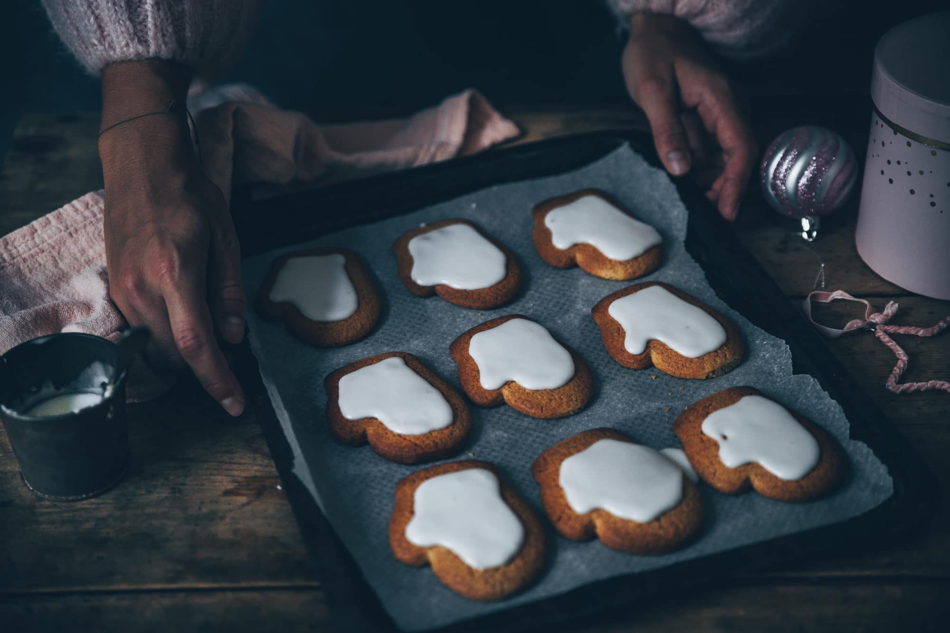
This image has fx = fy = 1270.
1. Find the depth of the parchment paper near (519, 432). Use millimeters. Answer in JSON.
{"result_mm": 674}
2. From this vantage point, how far off is the thin black bracelet near (167, 110), in millimeters? Answer in JSON.
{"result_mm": 708}
3. Of pixel (843, 290) and the iced cookie near (758, 446), which lies nearer to the camera? Answer in JSON.
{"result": "iced cookie near (758, 446)"}
4. Find the depth of pixel (15, 311). Use millimeters. Answer in JSON.
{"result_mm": 705}
5. Depth reading at the pink striped bauble near (808, 172), in millimeters? Answer in JSON.
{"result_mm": 735}
6. I wonder if pixel (423, 29) is further away from the camera than pixel (789, 187). Answer in JSON.
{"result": true}
7. Say how far the parchment paper near (519, 432) is from the pink striped bauble near (808, 172). Use millimeters. Answer in JSON.
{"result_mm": 232}
